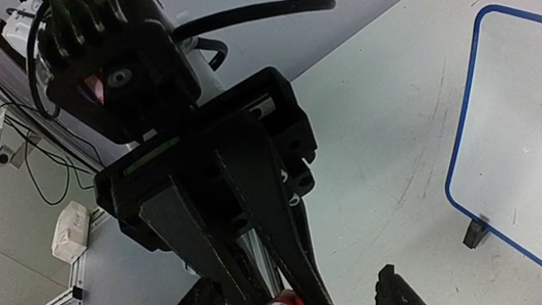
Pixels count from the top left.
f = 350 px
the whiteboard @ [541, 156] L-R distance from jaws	right by 20.2 centimetres
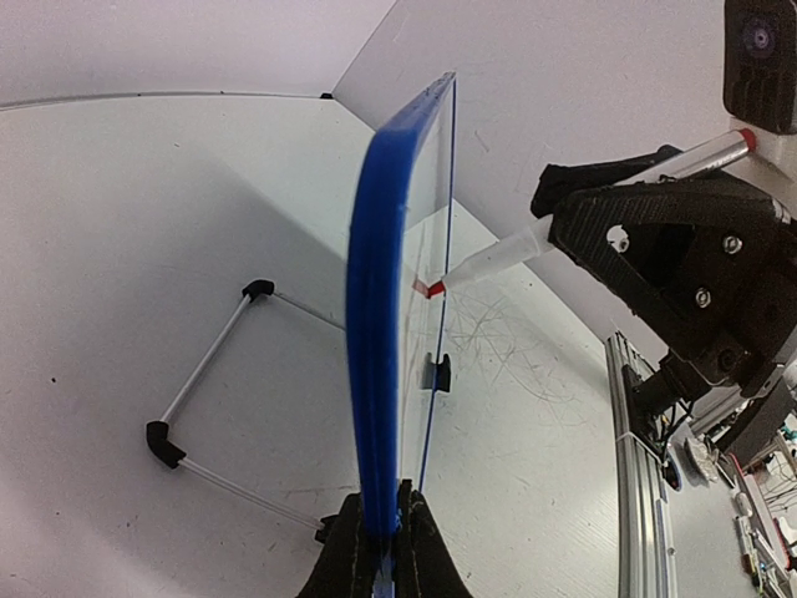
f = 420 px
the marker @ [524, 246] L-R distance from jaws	right by 4.1 centimetres
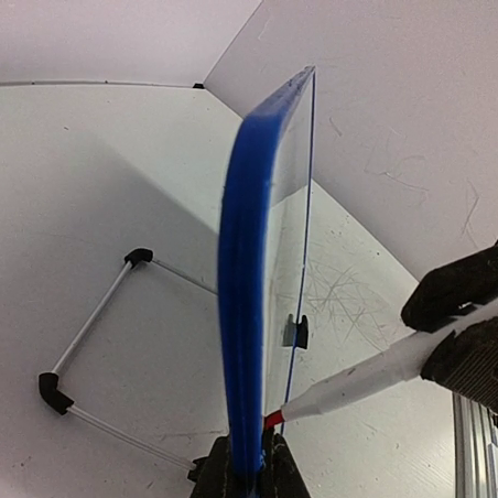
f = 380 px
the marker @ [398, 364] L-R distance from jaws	right by 3.2 centimetres
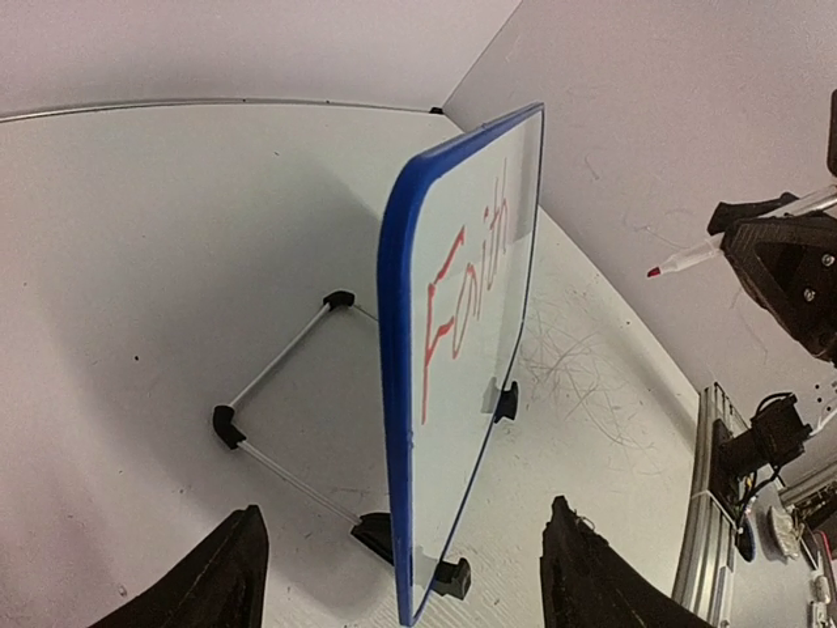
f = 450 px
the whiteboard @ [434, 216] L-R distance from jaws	right by 0.6 centimetres
